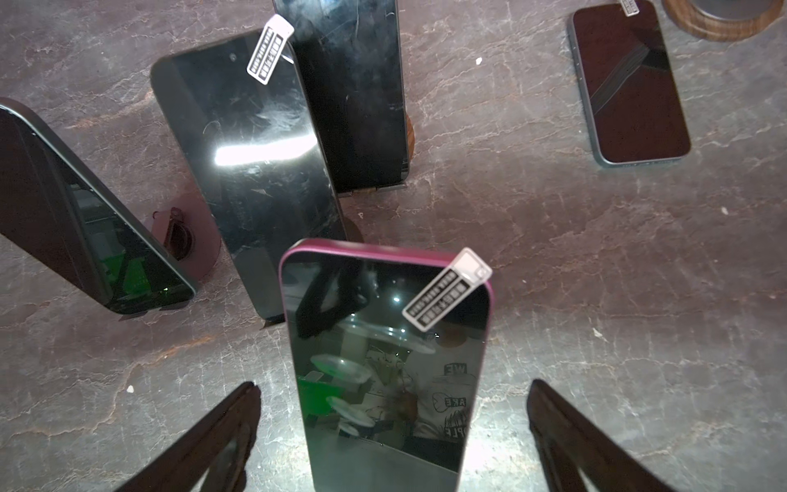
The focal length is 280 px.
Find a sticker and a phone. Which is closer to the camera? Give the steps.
Sticker: pixel (468, 272), depth ≈ 8.0 cm
Phone: pixel (638, 132), depth ≈ 23.1 cm
Compare the depths: 8.0 < 23.1
Closer to the camera: sticker
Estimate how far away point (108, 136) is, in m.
0.297
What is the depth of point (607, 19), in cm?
25.2
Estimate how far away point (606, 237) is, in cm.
22.5
